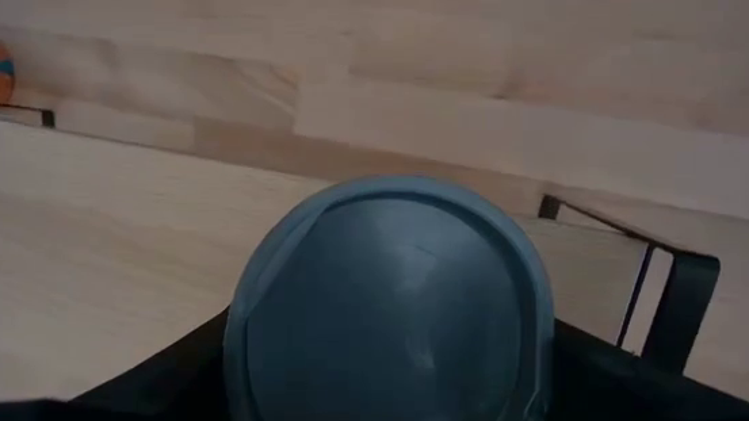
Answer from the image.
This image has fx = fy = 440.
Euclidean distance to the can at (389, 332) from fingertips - 20 mm
